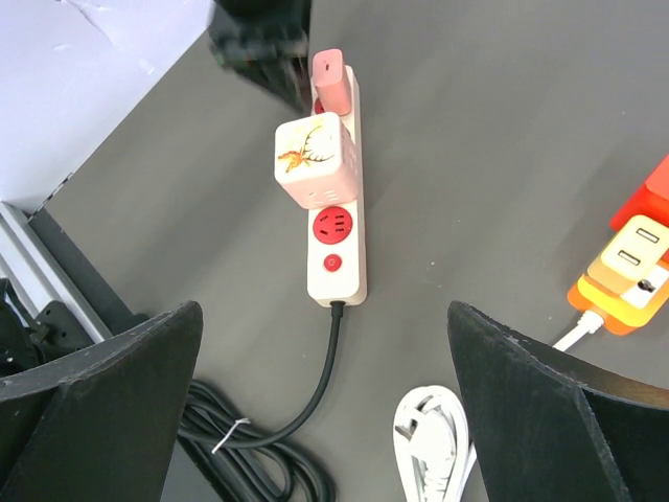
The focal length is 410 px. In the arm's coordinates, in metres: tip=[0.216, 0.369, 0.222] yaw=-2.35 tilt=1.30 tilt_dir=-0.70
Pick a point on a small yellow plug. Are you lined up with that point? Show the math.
Small yellow plug: pixel (625, 261)
Where the gripper would land if lowered vertically: (398, 378)
Offset right in the picture ≈ 0.151 m
Offset up in the picture ≈ 0.054 m
Picture right, in the arm's axes = (cos(yaw), sin(yaw)) = (cos(-2.35), sin(-2.35)) = (-0.703, -0.711)
Picture up, in the arm's axes = (-sin(yaw), cos(yaw)) = (0.711, -0.703)
Move = offset right · picture right + offset up · picture up = 0.151 · (-0.703, -0.711) + 0.054 · (0.711, -0.703) = (-0.068, -0.145) m
Goal = tip + move = (0.216, 0.369) + (-0.068, -0.145) = (0.148, 0.224) m
Length of the move = √((-0.068)² + (-0.145)²) = 0.160 m
Lined up (within 0.02 m)? 0.160 ≥ 0.02, so no
